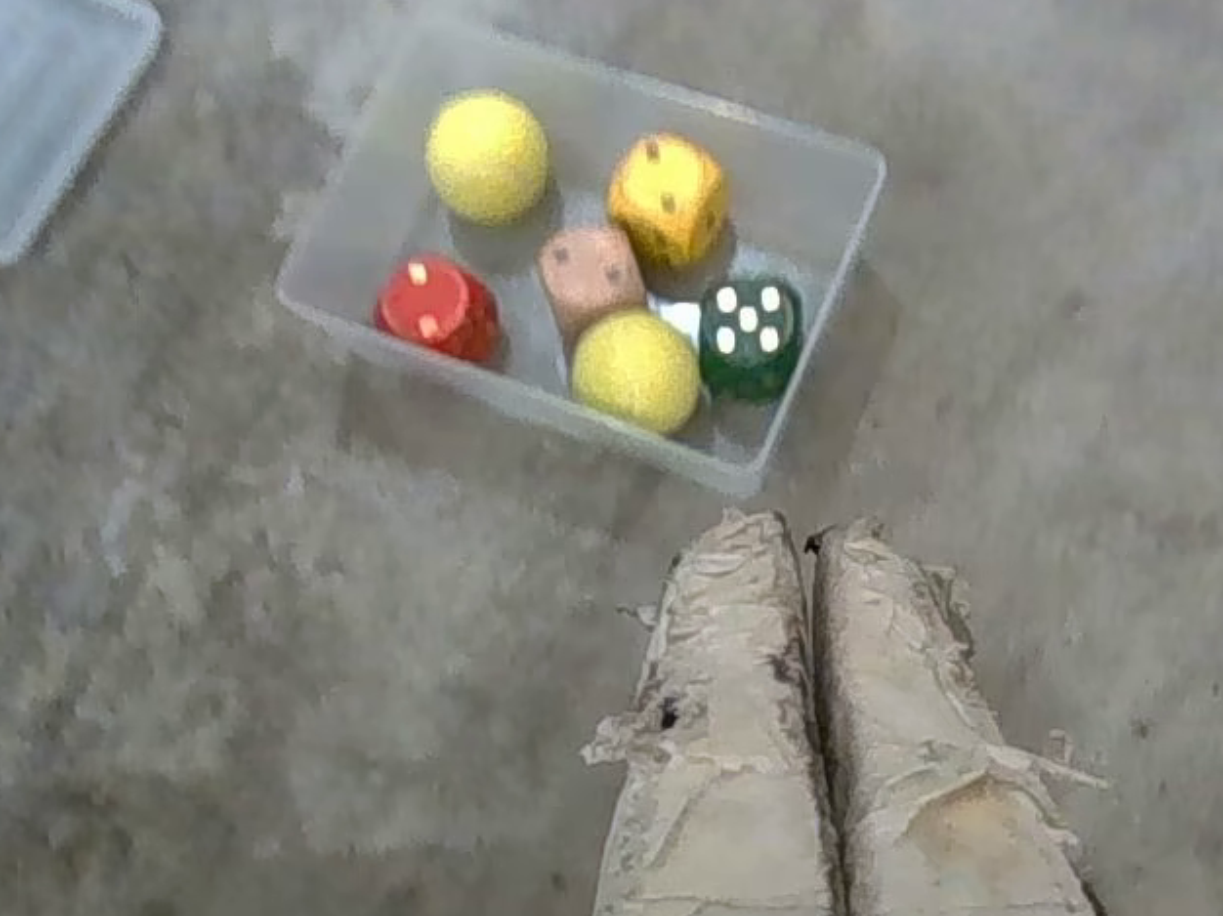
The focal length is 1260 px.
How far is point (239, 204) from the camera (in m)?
0.74
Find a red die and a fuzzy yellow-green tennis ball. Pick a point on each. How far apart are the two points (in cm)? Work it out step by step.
Red die: pixel (432, 303), depth: about 65.2 cm
Fuzzy yellow-green tennis ball: pixel (485, 131), depth: about 66.3 cm
Difference across the image: about 9.8 cm
Depth difference = 66.3 - 65.2 = 1.1 cm
Distance = sqrt(difference across the image^2 + depth difference^2) = sqrt(9.8^2 + 1.1^2) = 9.9 cm
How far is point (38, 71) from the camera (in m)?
0.77
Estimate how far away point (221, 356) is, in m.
0.72
